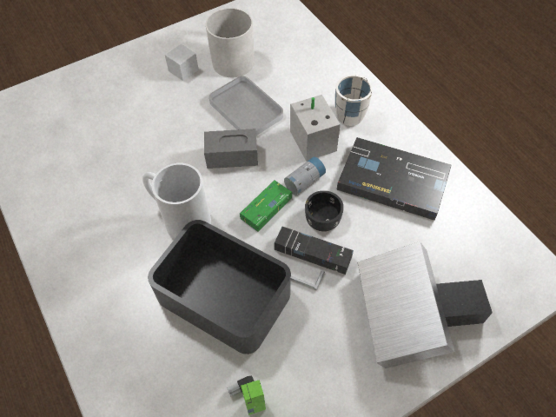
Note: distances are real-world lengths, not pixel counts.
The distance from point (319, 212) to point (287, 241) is 3.2 inches.
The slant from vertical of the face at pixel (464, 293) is 90 deg.
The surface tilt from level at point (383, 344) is 29 deg.
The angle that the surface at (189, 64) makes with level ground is 89 deg.
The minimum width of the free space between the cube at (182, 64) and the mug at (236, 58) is 1.0 inches.
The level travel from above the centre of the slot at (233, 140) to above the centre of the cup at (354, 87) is 8.5 inches.
